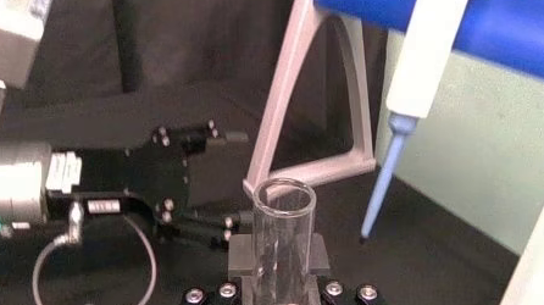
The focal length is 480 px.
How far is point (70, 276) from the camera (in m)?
0.405
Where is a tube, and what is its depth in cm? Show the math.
Location: (284, 203)
Endpoints: (255, 262), (309, 262)
Size in the image = 309 - 255 = 54 px
Actual size ≈ 1.6 cm
Distance from the camera = focal length * actual size / size in the image = 480 * 1.6 / 54 = 14.2 cm
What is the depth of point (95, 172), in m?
0.334
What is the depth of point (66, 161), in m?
0.335
